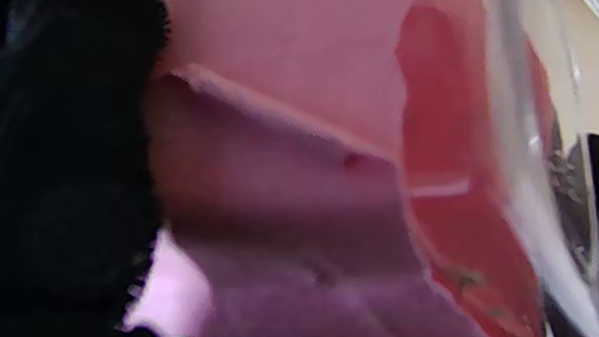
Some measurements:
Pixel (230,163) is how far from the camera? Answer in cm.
7 cm.
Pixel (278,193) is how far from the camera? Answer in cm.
7 cm.
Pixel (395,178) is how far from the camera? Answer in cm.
6 cm.
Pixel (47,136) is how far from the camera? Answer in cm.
6 cm.
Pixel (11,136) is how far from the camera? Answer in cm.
6 cm.
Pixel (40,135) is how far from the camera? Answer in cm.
6 cm.
